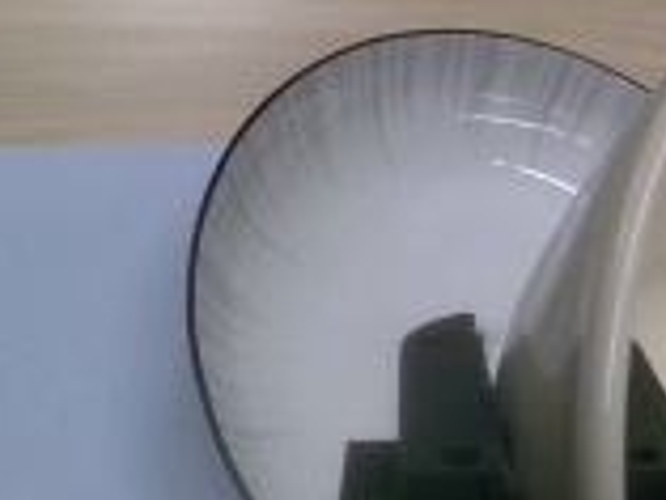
[request] Work out how far the surface at (659, 19) is from the camera's viewpoint.
[reply] 37.1 cm
[request] Work out how far the surface at (477, 485) is from the camera's viewpoint.
[reply] 7.1 cm
[request] Work out how far the surface at (282, 201) is from the camera's viewpoint.
[reply] 22.4 cm
[request] Work out how far the surface at (36, 328) is from the camera's viewpoint.
[reply] 20.7 cm
[request] Work out how far the surface at (218, 362) is from the camera's viewpoint.
[reply] 18.8 cm
